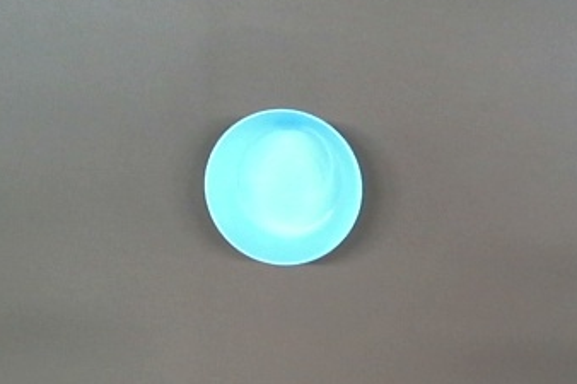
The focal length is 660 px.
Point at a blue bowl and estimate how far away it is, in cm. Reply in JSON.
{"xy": [282, 180], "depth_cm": 54.1}
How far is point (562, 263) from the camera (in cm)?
56.8
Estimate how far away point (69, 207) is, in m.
0.546
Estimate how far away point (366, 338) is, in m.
0.584
